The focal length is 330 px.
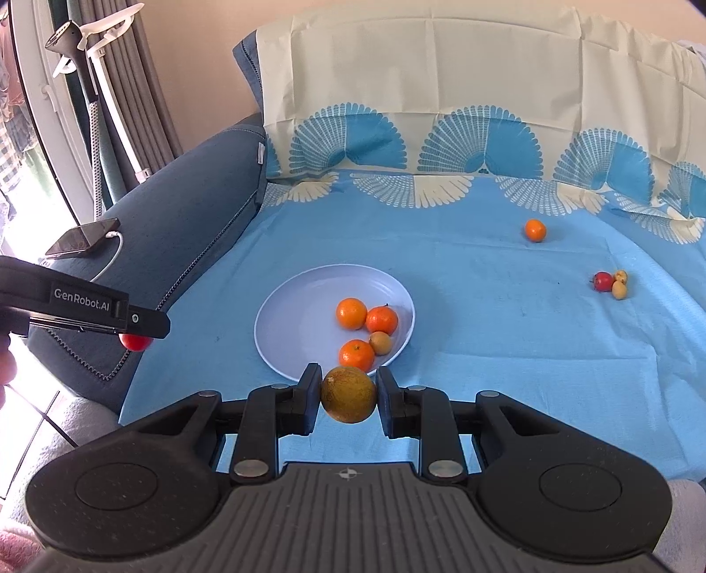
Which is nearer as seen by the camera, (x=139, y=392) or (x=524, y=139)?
(x=139, y=392)

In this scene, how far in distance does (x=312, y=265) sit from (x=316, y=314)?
4.30 inches

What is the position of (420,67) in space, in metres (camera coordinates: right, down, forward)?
(0.140, -0.451, 0.530)

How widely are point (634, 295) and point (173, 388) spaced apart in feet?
2.152

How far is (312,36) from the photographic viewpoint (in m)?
0.539

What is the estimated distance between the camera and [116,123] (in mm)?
631

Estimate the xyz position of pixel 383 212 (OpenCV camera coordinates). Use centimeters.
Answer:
(6.2, -15.3, 59.0)

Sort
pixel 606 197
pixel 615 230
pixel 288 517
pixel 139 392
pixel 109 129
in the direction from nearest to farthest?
pixel 288 517 < pixel 139 392 < pixel 615 230 < pixel 606 197 < pixel 109 129

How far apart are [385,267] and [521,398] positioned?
0.267 metres

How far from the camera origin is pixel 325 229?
57.6 centimetres

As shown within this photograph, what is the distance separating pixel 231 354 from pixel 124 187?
2.491 feet

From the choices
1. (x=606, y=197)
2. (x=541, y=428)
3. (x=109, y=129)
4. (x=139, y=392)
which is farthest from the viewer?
(x=109, y=129)

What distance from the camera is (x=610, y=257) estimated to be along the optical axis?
417 mm

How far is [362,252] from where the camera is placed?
0.513 m

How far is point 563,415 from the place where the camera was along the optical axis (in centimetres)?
27.3

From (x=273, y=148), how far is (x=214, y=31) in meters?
0.487

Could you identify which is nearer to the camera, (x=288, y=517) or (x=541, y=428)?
(x=288, y=517)

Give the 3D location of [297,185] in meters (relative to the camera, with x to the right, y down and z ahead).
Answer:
(-0.118, -0.248, 0.707)

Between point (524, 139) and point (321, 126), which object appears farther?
point (321, 126)

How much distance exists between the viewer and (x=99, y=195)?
65.3 centimetres

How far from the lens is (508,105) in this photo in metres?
0.525

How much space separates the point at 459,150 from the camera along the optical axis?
60.5 cm

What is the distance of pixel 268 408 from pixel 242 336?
358 mm
